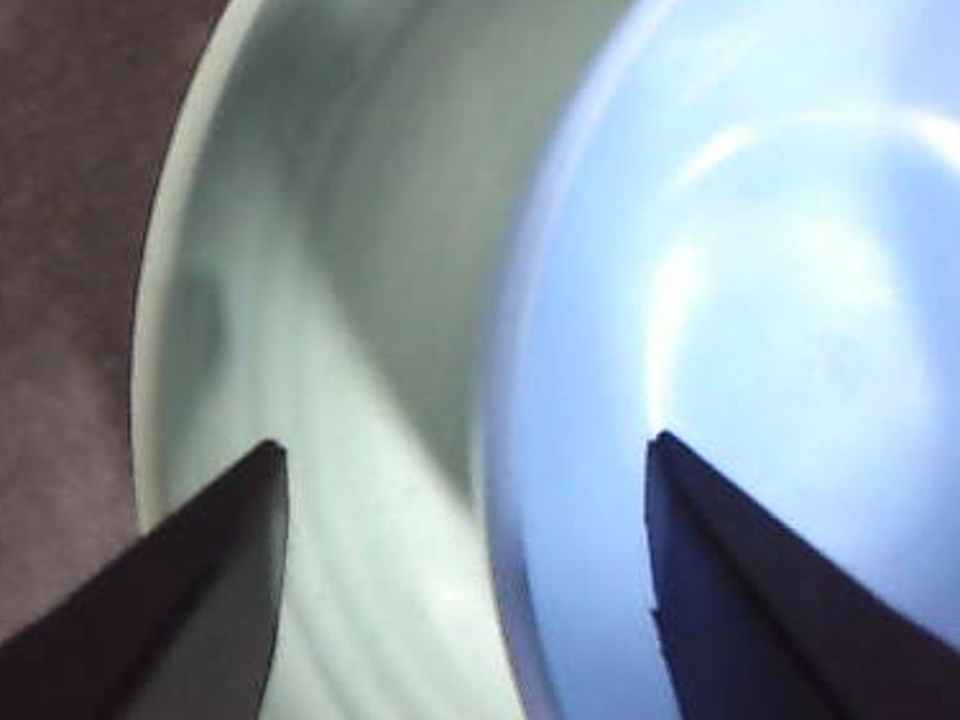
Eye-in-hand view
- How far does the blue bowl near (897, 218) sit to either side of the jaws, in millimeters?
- Right 61 mm
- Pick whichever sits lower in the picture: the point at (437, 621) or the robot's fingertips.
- The point at (437, 621)
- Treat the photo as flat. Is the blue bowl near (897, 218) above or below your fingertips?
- Above
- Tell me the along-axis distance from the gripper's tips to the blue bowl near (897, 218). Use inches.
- Approx. 2 in
